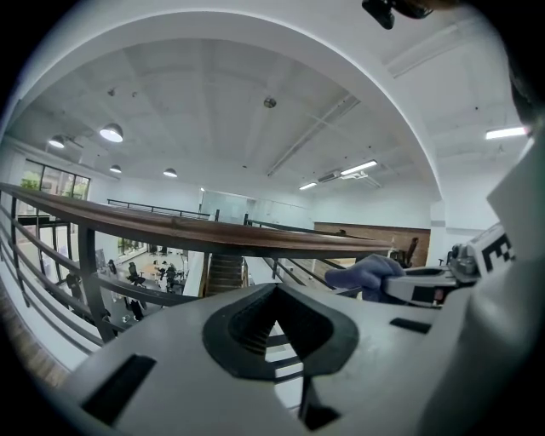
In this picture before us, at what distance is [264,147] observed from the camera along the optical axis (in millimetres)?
4348

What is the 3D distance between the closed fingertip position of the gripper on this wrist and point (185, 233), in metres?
0.292

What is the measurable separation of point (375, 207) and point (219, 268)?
20.391ft

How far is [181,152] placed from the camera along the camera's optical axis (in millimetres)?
4719

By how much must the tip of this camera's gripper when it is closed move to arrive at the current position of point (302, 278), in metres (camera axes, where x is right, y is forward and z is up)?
(0.592, 2.471, -1.259)

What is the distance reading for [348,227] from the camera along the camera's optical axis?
4.917 meters

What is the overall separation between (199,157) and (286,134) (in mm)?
4382

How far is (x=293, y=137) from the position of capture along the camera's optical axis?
3.506 meters

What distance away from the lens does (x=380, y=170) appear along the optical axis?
3503 millimetres

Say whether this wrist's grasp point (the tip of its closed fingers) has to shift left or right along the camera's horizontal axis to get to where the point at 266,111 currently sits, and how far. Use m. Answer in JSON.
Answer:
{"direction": "left", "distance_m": 0.204}

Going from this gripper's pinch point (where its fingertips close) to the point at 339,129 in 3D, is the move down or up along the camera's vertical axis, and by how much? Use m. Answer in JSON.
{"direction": "up", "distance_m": 2.231}

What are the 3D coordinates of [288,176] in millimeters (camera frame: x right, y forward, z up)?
(685, 6350, 2114)

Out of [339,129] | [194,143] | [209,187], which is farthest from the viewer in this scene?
[209,187]

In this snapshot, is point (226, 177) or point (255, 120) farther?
point (226, 177)

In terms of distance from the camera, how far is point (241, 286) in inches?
166.55

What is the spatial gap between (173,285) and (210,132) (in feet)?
21.672

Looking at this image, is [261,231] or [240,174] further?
[240,174]

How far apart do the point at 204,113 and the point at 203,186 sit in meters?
3.614

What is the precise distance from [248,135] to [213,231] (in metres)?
4.451

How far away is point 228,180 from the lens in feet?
19.845

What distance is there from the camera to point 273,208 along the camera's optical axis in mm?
6910

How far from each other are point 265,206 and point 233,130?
13.107 feet

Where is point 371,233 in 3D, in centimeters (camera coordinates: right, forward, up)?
(344.3, 392.2, -55.9)

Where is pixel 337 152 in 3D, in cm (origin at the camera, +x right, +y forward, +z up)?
(197.5, 355.4, 205.7)

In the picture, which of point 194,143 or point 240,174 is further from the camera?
point 240,174

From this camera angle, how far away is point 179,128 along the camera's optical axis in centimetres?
314.5

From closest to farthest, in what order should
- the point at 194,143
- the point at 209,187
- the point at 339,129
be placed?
the point at 339,129
the point at 194,143
the point at 209,187
